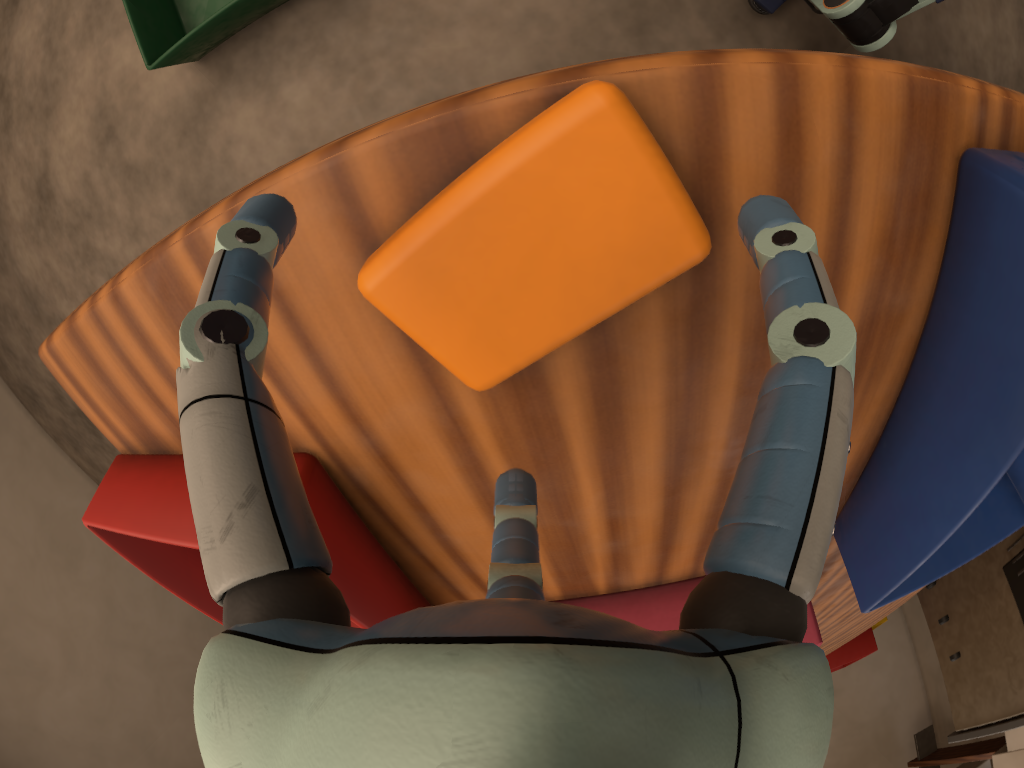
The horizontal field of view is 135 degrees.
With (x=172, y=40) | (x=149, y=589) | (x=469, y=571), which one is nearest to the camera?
(x=469, y=571)

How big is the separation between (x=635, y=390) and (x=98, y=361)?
0.413 m

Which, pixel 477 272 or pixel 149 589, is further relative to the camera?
pixel 149 589

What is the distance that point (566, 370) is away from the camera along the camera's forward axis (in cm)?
24.4

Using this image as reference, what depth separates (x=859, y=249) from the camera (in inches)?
7.12

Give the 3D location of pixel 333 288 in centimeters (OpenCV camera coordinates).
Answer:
(-9.2, -4.9, 20.8)

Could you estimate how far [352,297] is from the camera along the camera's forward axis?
0.212m

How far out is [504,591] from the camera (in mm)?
121

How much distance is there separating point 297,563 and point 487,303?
5.78 inches

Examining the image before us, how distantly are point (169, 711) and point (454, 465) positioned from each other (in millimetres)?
3797

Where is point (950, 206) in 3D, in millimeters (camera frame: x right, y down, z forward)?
(269, -109, 150)

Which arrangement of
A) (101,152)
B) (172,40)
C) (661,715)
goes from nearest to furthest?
(661,715)
(172,40)
(101,152)

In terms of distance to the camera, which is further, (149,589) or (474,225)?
(149,589)

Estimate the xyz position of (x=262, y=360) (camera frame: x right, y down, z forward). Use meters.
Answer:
(-0.046, -0.004, 0.071)

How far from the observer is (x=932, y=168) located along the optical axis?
13.9cm

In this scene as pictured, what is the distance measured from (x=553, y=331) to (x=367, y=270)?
8.7cm

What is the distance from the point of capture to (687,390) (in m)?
0.254

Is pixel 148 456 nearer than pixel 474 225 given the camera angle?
No

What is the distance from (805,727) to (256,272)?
0.391 feet

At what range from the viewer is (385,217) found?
0.600 ft

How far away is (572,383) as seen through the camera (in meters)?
0.251

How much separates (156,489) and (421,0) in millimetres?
928

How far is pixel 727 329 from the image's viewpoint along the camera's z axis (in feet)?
0.730
